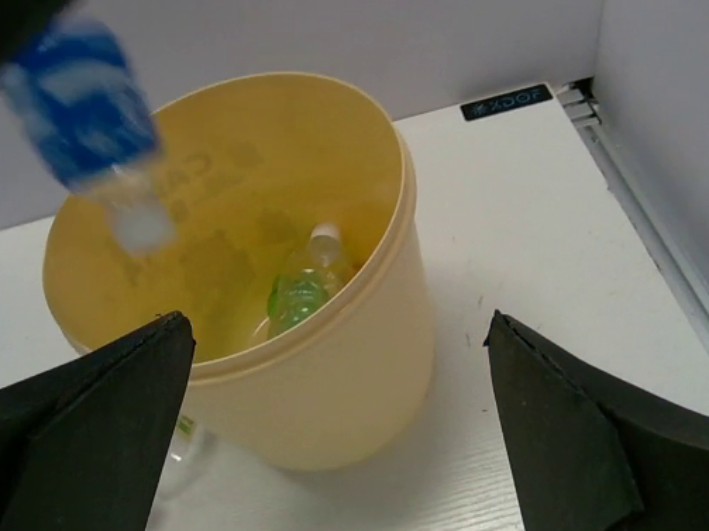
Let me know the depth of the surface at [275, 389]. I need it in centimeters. 29.2
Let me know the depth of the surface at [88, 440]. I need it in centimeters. 9.6
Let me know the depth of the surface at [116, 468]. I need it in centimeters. 10.6
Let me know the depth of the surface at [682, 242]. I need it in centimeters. 53.7
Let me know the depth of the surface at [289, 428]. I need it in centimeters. 34.6
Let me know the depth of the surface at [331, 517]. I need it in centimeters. 44.6
